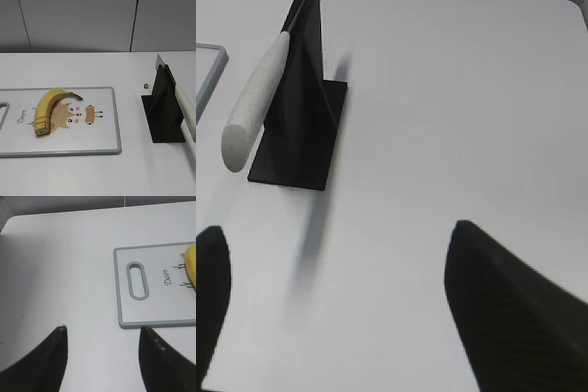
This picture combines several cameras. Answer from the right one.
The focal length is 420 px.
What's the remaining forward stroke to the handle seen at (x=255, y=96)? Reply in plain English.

Measured along the approach axis, the fingertips are short of the handle seen at (x=255, y=96) by 7.4 in.

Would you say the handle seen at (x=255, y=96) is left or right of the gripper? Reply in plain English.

To line up with the handle seen at (x=255, y=96), the gripper must shift left.

